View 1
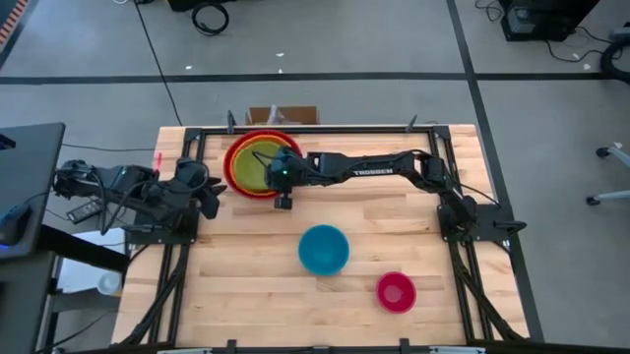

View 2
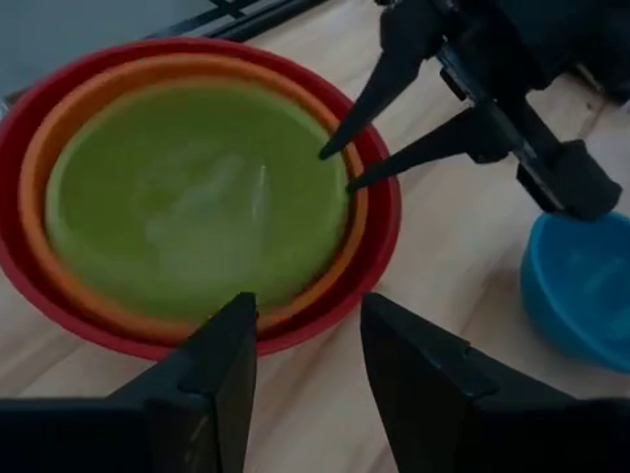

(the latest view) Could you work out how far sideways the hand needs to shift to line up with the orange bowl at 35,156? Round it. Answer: Something like 0.16m to the left.
